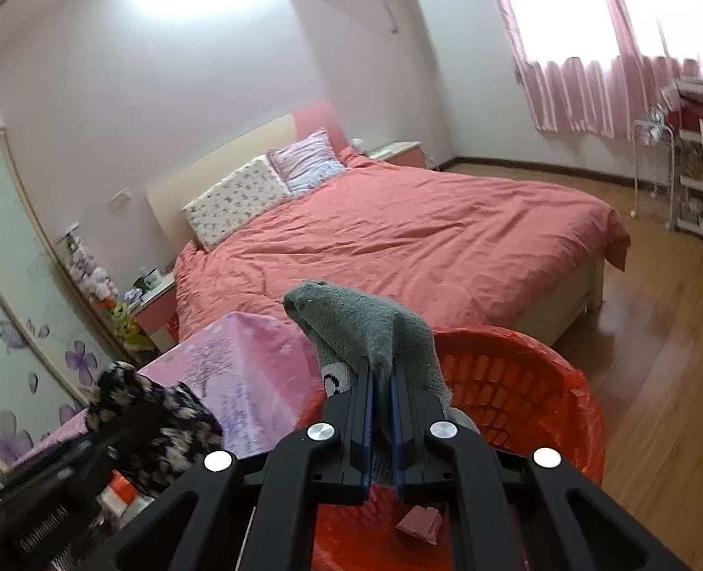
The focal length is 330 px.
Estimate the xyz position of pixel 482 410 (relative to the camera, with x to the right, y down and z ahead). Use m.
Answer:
(0.161, 0.157, 0.372)

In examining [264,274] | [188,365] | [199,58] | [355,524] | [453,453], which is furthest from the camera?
[199,58]

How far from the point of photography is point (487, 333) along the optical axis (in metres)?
0.302

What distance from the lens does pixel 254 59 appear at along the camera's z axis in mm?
1963

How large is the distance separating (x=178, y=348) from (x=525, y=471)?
0.581 meters

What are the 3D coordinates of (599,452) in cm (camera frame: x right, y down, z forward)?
(17.1, 12.0, 16.4)

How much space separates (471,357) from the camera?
33.1 cm

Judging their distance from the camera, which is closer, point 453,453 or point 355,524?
point 453,453

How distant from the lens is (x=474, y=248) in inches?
34.06

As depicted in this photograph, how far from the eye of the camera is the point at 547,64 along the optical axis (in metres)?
1.562

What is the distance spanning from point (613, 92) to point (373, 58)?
1.887 m

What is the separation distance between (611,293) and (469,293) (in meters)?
0.869

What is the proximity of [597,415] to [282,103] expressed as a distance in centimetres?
256.0

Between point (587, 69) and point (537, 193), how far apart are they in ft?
4.381

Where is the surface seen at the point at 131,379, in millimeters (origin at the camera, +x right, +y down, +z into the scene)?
(-107, 45, 130)

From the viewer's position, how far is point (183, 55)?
1726 mm

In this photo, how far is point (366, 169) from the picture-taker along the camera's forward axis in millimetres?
2013

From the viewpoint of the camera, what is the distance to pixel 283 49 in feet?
6.629

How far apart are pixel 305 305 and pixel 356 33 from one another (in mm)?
2916

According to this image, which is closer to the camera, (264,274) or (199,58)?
(264,274)

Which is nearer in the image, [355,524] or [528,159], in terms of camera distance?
[355,524]

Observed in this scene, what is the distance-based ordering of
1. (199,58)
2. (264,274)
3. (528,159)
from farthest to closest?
(528,159) > (199,58) > (264,274)

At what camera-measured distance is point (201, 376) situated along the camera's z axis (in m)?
0.424
